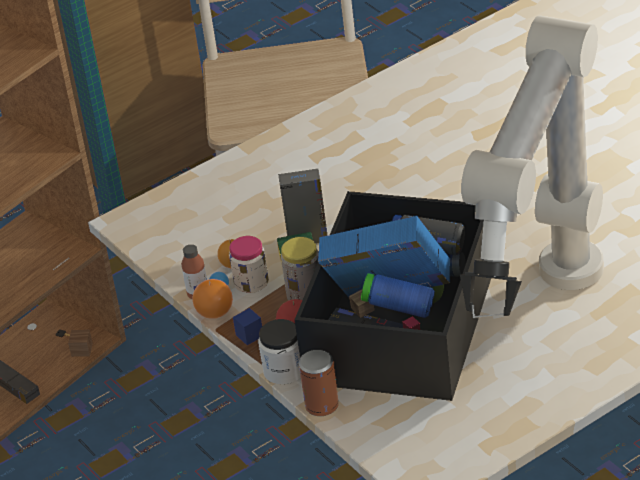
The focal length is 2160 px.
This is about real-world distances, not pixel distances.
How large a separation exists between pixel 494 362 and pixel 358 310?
28.7cm

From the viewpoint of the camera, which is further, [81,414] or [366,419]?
[81,414]

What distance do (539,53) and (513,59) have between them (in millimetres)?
993

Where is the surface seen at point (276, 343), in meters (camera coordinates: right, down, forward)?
(-0.085, 0.201, 4.204)

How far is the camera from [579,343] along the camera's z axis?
4274 millimetres

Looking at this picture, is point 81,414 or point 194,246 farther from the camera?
point 81,414

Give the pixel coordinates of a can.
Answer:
(318, 383)

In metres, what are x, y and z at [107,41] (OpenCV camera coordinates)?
(-0.580, -0.542, 5.906)

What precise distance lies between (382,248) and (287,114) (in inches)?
60.76

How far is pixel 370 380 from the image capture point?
13.812 feet

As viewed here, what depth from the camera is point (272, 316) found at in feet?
14.54

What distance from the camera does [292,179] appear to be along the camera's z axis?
449.9 cm

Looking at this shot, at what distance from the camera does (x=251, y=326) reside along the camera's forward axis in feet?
14.27

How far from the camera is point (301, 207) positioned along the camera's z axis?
4.53 m

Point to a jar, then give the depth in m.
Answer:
(248,264), 4.438 m

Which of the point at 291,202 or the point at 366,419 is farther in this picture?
the point at 291,202

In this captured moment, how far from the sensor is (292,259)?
4.36 meters

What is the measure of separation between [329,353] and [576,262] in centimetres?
56.4

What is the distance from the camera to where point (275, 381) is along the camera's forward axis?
426.2 cm
